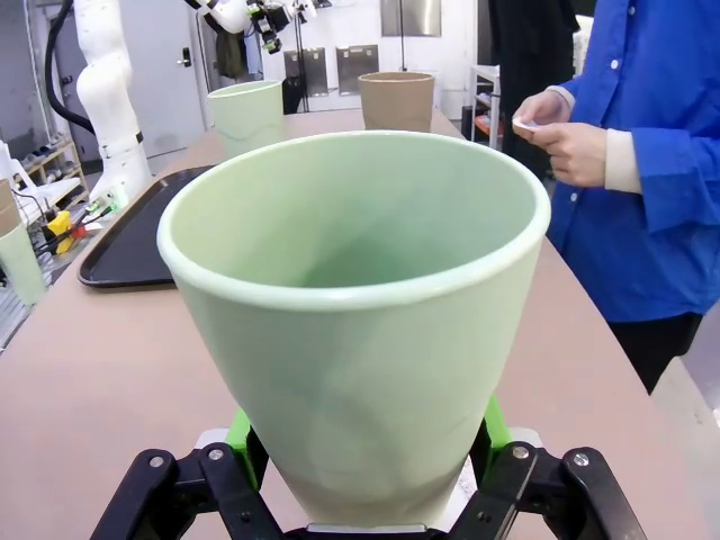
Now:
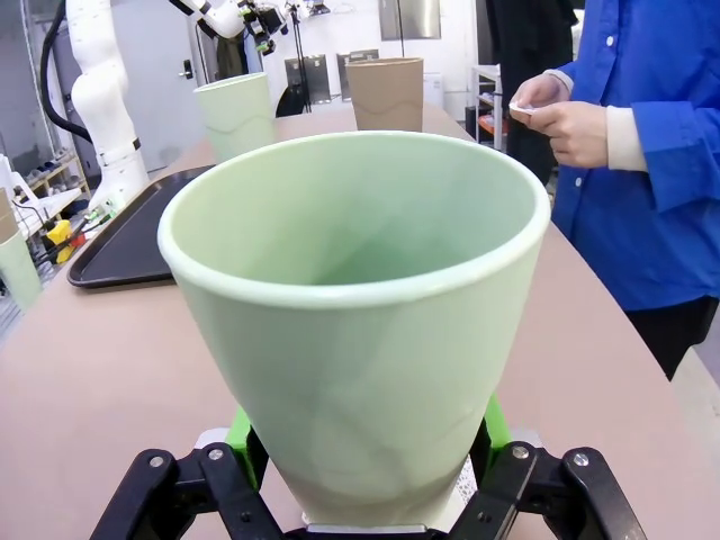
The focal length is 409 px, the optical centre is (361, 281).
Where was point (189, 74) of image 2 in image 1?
[187, 62]
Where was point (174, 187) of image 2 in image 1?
[178, 185]
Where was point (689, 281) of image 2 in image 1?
[674, 298]
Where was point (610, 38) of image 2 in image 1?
[614, 62]
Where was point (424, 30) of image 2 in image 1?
[424, 28]
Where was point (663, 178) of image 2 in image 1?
[656, 201]
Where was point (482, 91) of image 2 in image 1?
[479, 91]
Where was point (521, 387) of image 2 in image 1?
[515, 399]
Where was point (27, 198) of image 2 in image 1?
[25, 185]
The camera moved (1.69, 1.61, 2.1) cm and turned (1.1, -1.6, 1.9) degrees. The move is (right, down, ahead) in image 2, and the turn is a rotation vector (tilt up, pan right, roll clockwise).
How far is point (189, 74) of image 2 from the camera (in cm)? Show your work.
Same point in image 1: (187, 62)
Lens distortion: too large to triangulate
Depth by eye ≈ 353.1 cm
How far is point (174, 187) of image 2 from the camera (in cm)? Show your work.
Same point in image 1: (178, 185)
Lens distortion: too large to triangulate
Depth by eye ≈ 61.0 cm
